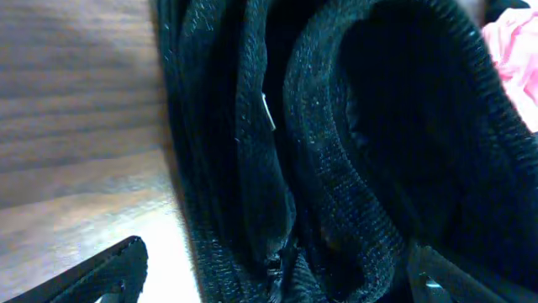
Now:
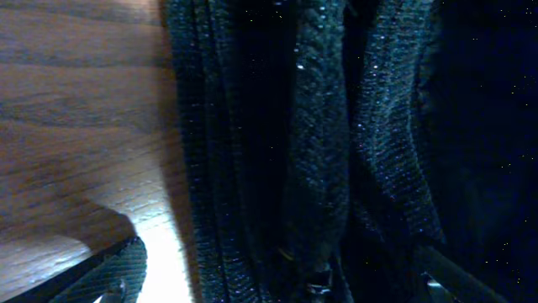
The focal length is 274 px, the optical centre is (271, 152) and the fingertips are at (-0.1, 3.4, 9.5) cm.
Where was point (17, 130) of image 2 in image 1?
[85, 200]
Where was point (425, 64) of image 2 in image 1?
[350, 114]
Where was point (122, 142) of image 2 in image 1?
[148, 199]
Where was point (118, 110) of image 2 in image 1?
[145, 179]
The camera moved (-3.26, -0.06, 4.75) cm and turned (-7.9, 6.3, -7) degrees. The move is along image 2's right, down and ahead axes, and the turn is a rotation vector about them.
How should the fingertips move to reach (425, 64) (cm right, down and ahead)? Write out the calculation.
Same point in image 1: (350, 114)
Lens distortion: small
Corrected for the turn = (350, 114) rotated by (7.9, -6.3, 7) degrees = (326, 84)
Disparity in x = 326 − 425 = -99 px
Pixels from centre = 326 − 271 = 55 px
Depth = (focal length × move right − pixels from centre × move ahead) ÷ disparity = (274 × (-3.26) − 55 × 4.75) ÷ (-99) = (-893.24 − 261.25) ÷ (-99) = -1154.49 ÷ (-99) = 11.7 cm
Right of the camera = (x − centre x) × depth ÷ focal length = (425 − 271) × 11.7 ÷ 274 = 6.6 cm
Down from the camera = (y − centre y) × depth ÷ focal length = (64 − 152) × 11.7 ÷ 274 = -3.8 cm
Offset = (right, down, depth) − fingertips = (6.6, -3.8, 11.7) − (-0.1, 3.4, 9.5) = (6.7, -7.2, 2.2) cm
Between the fingers? no
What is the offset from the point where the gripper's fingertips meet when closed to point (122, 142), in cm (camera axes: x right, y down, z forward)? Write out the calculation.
Same point in image 1: (148, 199)
Lens distortion: small
Corrected for the turn = (148, 199) rotated by (7.9, -6.3, 7) degrees = (109, 145)
Disparity in x = 109 − 122 = -13 px
Pixels from centre = 109 − 271 = -162 px
Depth = (focal length × move right − pixels from centre × move ahead) ÷ disparity = (274 × (-3.26) − (-162) × 4.75) ÷ (-13) = (-893.24 − (-769.5)) ÷ (-13) = -123.74 ÷ (-13) = 9.5 cm
Right of the camera = (x − centre x) × depth ÷ focal length = (122 − 271) × 9.5 ÷ 274 = -5.2 cm
Down from the camera = (y − centre y) × depth ÷ focal length = (142 − 152) × 9.5 ÷ 274 = -0.3 cm
Offset = (right, down, depth) − fingertips = (-5.2, -0.3, 9.5) − (-0.1, 3.4, 9.5) = (-5.1, -3.7, 0.0) cm
Between the fingers? no
